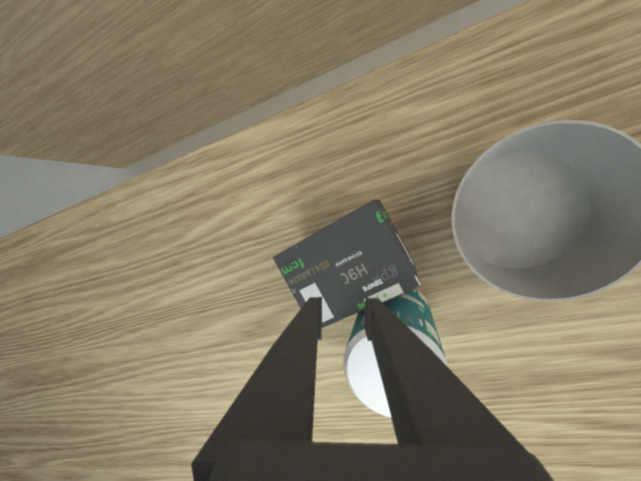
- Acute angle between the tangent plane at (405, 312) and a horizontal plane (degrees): 90
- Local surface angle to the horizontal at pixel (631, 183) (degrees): 79
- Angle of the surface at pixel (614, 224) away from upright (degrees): 12
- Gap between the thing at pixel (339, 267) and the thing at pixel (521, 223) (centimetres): 3.7
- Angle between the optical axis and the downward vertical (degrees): 18
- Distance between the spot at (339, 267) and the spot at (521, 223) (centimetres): 17.8
